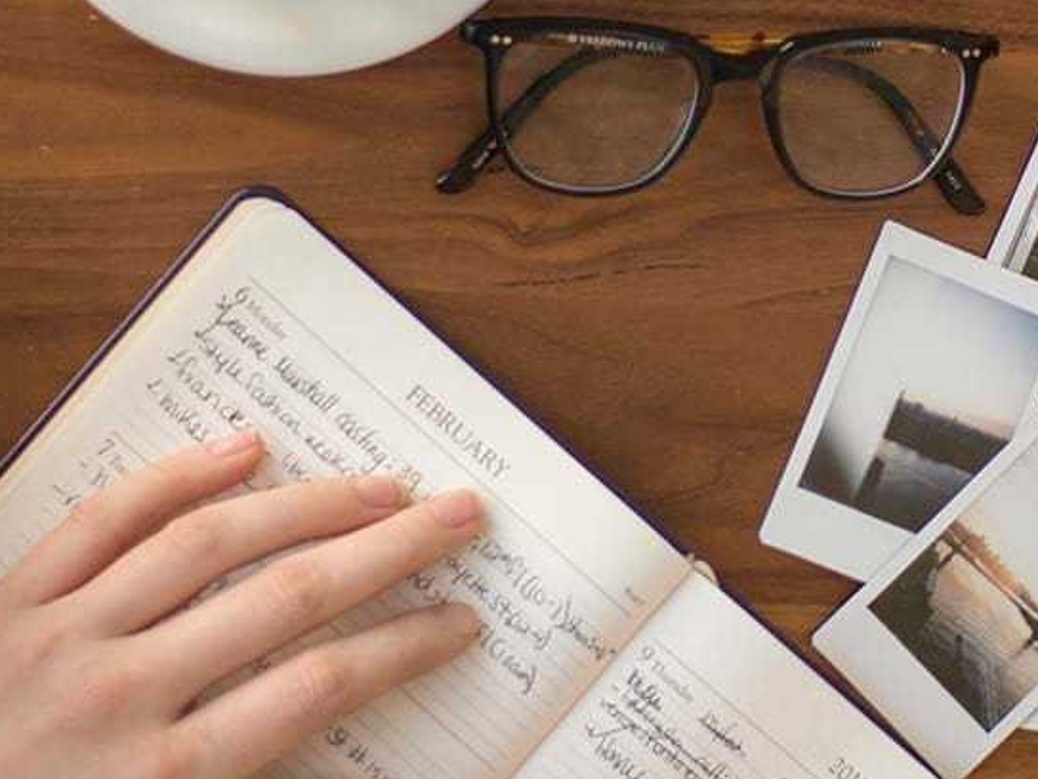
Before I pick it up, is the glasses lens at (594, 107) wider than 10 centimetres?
No
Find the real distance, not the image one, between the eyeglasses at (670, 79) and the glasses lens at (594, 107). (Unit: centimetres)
2.1 centimetres
